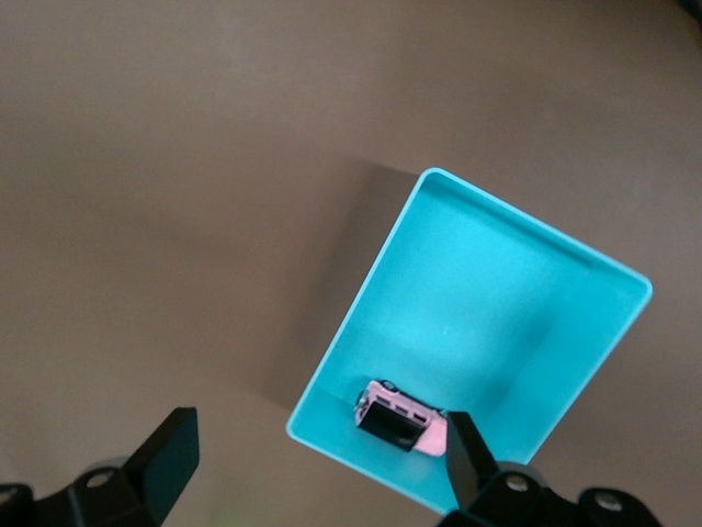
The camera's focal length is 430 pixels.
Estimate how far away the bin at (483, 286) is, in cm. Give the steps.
True span ~ 25.4 cm
Edge pixels: (356, 296), (566, 410)
Span in pixels = sqrt((566 - 356)**2 + (410 - 296)**2) = 239 px
Depth = focal length * true span / span in pixels = 430 * 25.4 / 239 = 45.7 cm
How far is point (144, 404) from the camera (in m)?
0.584
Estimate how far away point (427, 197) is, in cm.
48.5
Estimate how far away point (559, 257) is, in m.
0.483
